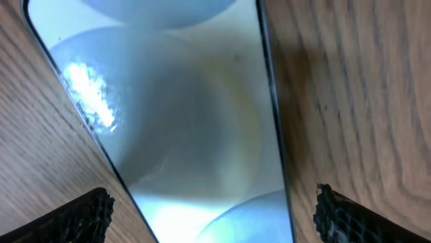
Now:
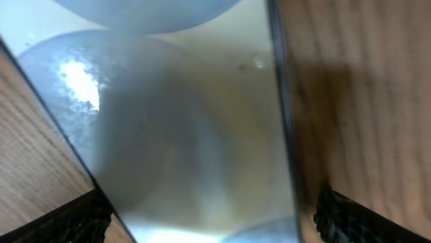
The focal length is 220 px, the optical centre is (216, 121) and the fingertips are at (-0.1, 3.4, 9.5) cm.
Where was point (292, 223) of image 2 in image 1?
[282, 196]
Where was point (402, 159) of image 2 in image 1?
[377, 140]
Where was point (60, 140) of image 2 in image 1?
[80, 125]
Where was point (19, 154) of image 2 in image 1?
[42, 137]
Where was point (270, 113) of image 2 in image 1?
[260, 96]
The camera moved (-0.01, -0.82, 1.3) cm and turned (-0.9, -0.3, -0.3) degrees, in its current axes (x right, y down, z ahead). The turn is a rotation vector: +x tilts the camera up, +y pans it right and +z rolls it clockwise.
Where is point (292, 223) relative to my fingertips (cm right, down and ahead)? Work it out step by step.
In image 1: (282, 196)
Lens distortion: small
With the camera's turn undone = (282, 196) rotated by (0.9, 0.3, 0.3) degrees = (283, 193)
Disparity in y = 193 - 223 = -30 px
Pixels from centre = 193 - 121 = 72 px
Depth = (focal length × move down - pixels from centre × move ahead) / disparity = (220 × (-0.82) - 72 × 1.3) / (-30) = (-180.4 - 93.6) / (-30) = -274 / (-30) = 9.1 cm
Right of the camera = (x - centre x) × depth / focal length = (292 - 216) × 9.1 / 220 = 3.1 cm
Down from the camera = (y - centre y) × depth / focal length = (223 - 121) × 9.1 / 220 = 4.2 cm
Offset = (right, down, depth) - fingertips = (3.1, 4.2, 9.1) - (-0.1, 3.4, 9.5) = (3.2, 0.8, -0.4) cm
If I closed now, would that point be between the fingertips? maybe
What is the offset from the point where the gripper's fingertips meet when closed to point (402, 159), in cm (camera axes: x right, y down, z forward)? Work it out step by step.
In image 1: (377, 140)
Lens distortion: small
With the camera's turn undone = (377, 140) rotated by (0.9, 0.3, 0.3) degrees = (378, 137)
Disparity in x = 378 - 402 = -24 px
Pixels from centre = 378 - 216 = 162 px
Depth = (focal length × move right - pixels from centre × move ahead) / disparity = (220 × (-0.01) - 162 × 1.3) / (-24) = (-2.2 - 210.6) / (-24) = -212.8 / (-24) = 8.9 cm
Right of the camera = (x - centre x) × depth / focal length = (402 - 216) × 8.9 / 220 = 7.5 cm
Down from the camera = (y - centre y) × depth / focal length = (159 - 121) × 8.9 / 220 = 1.5 cm
Offset = (right, down, depth) - fingertips = (7.5, 1.5, 8.9) - (-0.1, 3.4, 9.5) = (7.6, -1.9, -0.6) cm
If I closed now, would that point be between the fingertips? no
